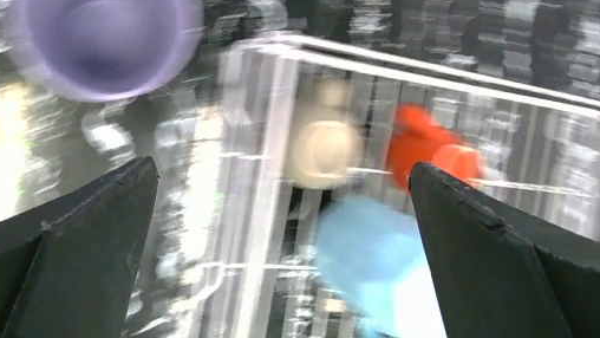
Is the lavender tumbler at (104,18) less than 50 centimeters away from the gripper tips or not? yes
